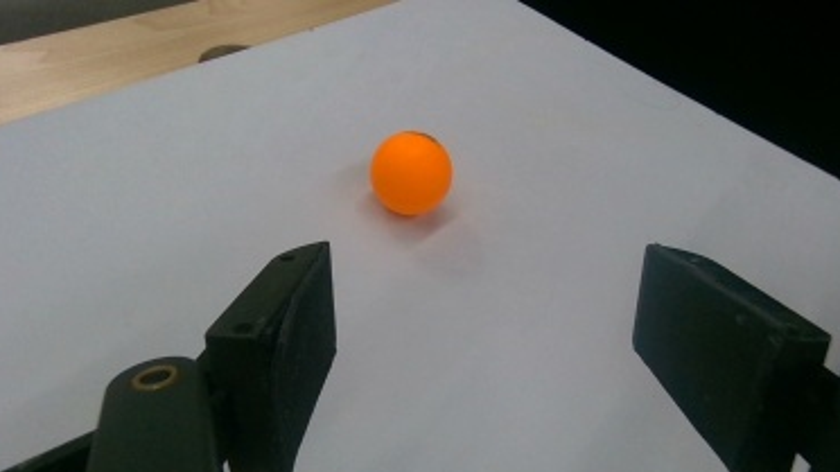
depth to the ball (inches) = 9
